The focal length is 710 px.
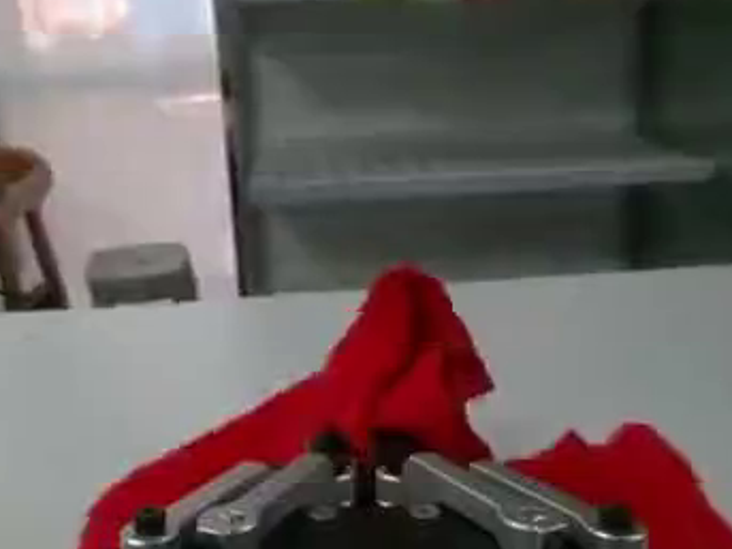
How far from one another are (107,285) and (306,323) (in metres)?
1.124

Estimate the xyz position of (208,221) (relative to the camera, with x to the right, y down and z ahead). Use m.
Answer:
(-0.438, -0.147, 1.919)

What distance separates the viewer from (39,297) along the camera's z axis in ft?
4.992

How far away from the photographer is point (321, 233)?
5.612 ft

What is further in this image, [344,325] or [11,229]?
[11,229]

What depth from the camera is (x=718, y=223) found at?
4.748 feet

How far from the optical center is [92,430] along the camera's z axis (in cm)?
44.4

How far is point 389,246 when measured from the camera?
1.739 metres

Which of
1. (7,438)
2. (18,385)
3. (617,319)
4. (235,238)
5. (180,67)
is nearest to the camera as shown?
(7,438)

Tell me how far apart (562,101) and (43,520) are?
156.6 cm

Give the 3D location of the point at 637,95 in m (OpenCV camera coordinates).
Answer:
(0.632, -0.421, 1.690)

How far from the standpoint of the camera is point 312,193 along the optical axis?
52.27 inches

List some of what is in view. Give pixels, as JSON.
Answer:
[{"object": "cloth", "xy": [404, 364]}]

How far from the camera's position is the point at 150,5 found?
1.726 meters

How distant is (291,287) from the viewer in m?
1.744

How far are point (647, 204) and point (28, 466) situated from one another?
5.188 ft

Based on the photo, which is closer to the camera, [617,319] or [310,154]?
[617,319]

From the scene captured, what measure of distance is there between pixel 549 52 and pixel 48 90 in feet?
4.130
